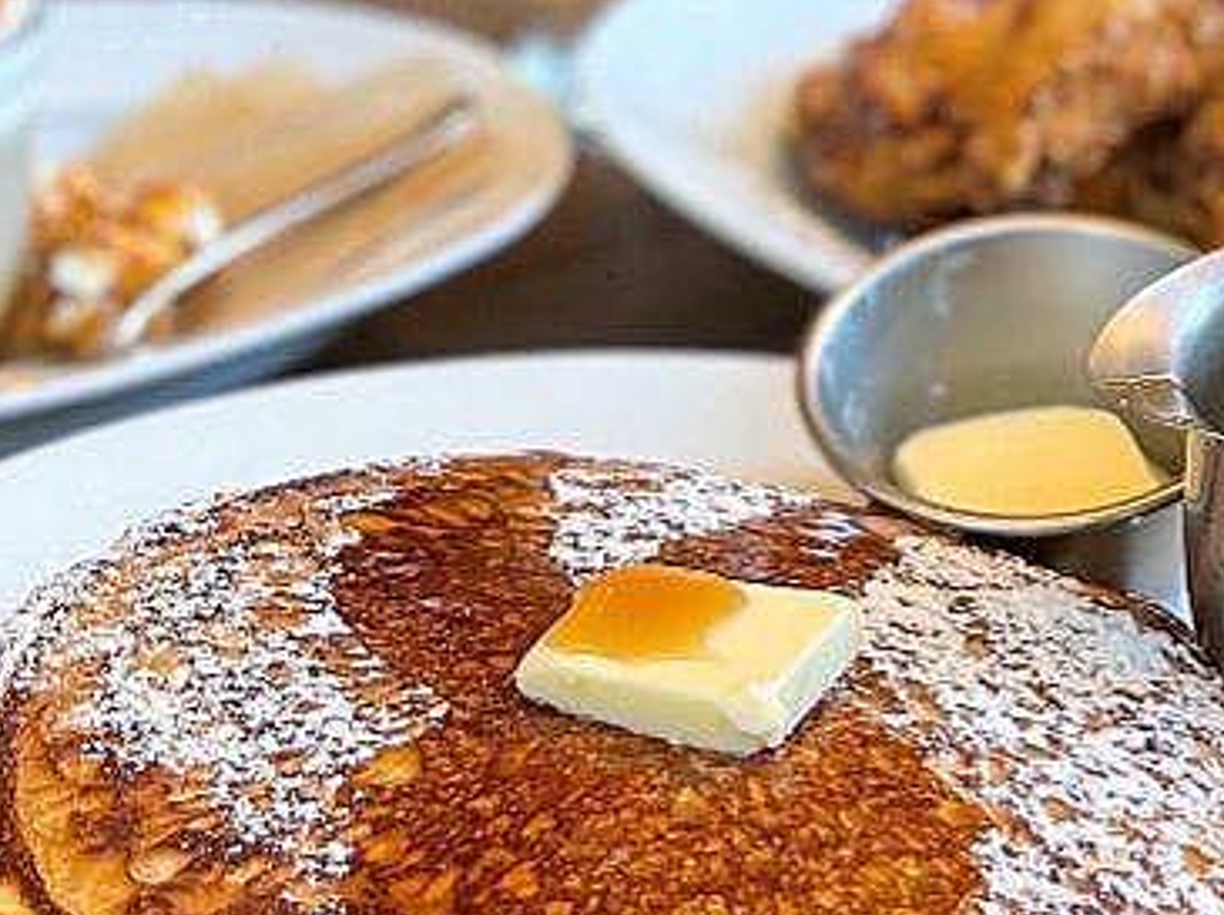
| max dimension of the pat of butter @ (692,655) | 3.9cm |
